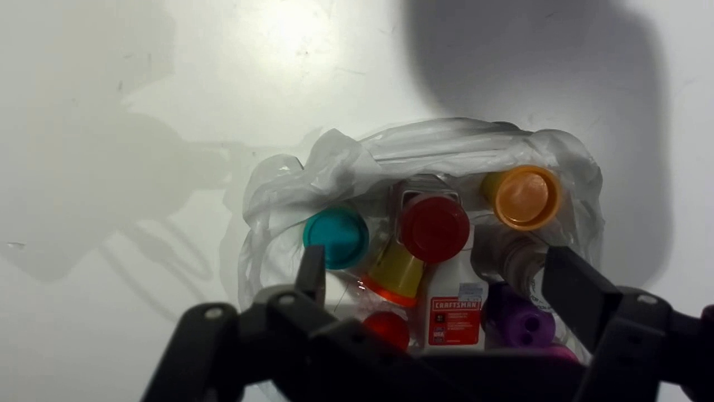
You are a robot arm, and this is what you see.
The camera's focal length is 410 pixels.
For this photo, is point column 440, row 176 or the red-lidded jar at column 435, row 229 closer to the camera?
The red-lidded jar at column 435, row 229 is closer.
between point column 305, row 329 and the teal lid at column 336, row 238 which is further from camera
The teal lid at column 336, row 238.
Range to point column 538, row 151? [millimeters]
310 millimeters from the camera.
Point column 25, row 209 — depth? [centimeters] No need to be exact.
37 centimeters, roughly.
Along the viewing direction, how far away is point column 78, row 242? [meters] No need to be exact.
Roughly 0.37 meters.
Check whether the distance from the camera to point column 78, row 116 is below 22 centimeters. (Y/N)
N
